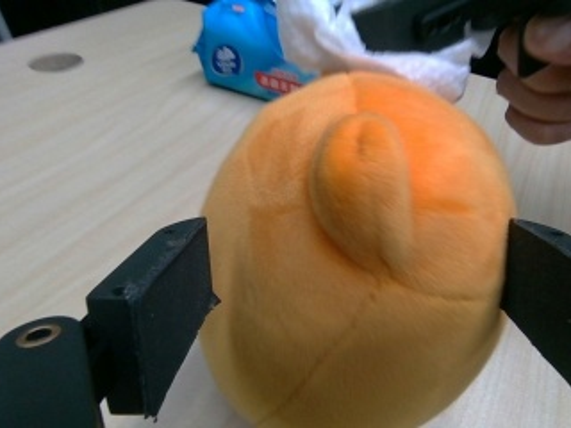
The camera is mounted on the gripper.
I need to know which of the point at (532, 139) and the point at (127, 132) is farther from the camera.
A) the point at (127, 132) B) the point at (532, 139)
A
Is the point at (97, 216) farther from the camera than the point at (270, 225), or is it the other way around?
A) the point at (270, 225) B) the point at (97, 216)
B
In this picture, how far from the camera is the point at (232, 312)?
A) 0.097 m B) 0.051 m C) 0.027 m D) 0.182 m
A
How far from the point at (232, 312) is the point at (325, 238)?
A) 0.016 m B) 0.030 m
B
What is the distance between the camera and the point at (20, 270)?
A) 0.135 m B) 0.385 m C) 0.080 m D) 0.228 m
D
